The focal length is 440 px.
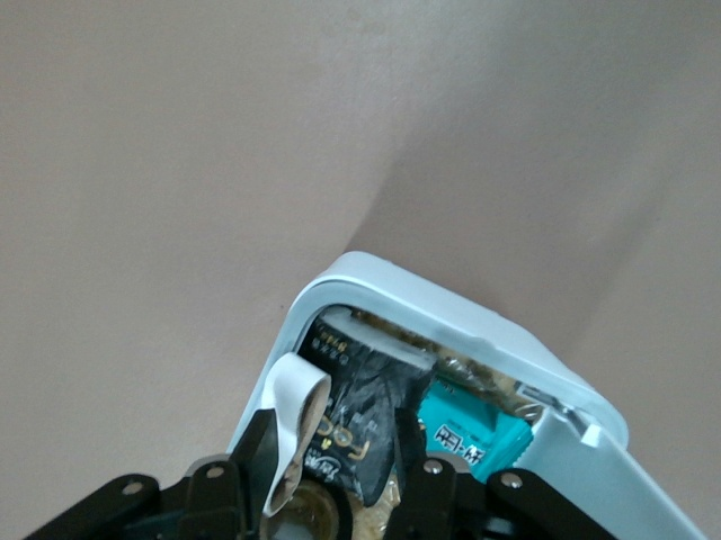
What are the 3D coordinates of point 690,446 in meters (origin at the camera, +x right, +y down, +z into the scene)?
(0.222, 0.119, 0.294)

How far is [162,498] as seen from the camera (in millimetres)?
110

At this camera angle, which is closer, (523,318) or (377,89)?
(377,89)

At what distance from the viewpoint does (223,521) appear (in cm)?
8.9

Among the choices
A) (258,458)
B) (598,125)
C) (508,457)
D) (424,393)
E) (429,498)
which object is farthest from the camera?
(598,125)

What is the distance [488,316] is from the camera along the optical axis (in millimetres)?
254

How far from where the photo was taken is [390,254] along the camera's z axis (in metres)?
0.28

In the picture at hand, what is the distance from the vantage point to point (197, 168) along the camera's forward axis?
280 mm

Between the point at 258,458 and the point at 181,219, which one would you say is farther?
the point at 181,219

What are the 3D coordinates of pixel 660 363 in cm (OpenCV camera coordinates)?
(19.6, 6.1, 28.4)

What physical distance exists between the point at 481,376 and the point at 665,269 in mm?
172

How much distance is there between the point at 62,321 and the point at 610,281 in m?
0.37

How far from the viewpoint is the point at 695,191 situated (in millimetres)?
262

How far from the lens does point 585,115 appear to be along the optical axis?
25.8cm

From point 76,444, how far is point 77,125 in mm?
235

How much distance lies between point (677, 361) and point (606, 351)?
0.05 m

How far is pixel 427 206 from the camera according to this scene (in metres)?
0.27

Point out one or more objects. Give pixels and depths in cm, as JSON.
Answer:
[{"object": "teal packet", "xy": [461, 434], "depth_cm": 17.4}]
